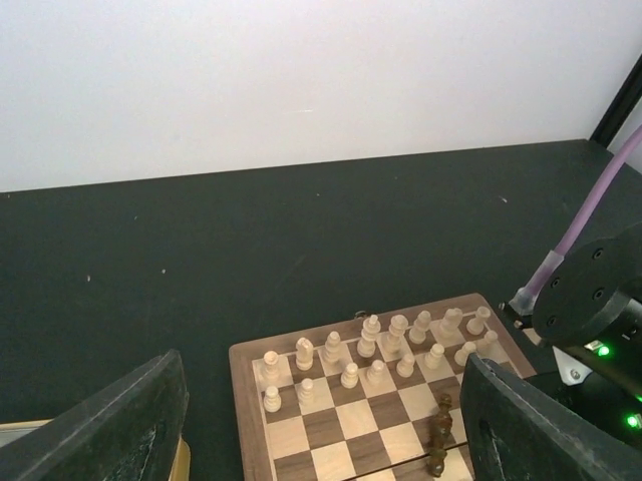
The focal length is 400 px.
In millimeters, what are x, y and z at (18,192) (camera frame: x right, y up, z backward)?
(-446, 73, -570)

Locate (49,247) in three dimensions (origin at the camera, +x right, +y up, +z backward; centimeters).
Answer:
(-34.9, -0.5, -49.7)

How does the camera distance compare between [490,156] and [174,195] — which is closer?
[174,195]

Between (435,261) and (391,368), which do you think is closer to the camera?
(391,368)

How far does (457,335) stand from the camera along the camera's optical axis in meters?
0.412

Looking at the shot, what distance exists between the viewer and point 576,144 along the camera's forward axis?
30.77 inches

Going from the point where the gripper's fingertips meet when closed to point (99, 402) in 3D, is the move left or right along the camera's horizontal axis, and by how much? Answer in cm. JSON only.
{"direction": "left", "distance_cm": 3.9}

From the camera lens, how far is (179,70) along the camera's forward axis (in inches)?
21.23

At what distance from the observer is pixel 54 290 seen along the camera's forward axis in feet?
1.472

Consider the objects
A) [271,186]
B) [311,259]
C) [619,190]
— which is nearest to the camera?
[311,259]

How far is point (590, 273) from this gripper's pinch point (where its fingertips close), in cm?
15.2

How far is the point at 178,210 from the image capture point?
560 millimetres

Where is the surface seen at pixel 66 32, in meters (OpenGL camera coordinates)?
(-0.313, 0.257, -0.475)

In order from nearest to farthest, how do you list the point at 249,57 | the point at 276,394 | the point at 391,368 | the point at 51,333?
the point at 276,394 → the point at 391,368 → the point at 51,333 → the point at 249,57

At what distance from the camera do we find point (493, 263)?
20.68 inches

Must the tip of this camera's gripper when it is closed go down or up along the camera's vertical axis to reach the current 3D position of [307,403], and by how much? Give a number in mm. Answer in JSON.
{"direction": "down", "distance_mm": 110}

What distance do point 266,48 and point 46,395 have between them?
48.8 centimetres

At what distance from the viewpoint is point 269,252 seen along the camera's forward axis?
20.23 inches

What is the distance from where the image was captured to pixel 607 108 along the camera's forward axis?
789 millimetres

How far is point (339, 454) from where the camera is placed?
1.055 feet

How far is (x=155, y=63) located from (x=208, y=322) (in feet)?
1.167

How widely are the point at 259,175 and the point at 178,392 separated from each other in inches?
22.23

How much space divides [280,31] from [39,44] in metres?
0.299

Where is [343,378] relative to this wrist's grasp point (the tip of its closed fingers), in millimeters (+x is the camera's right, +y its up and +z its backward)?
(19, -91, -264)

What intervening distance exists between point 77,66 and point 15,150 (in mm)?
167

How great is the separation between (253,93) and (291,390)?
1.420 feet

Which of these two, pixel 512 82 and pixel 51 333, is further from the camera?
pixel 512 82
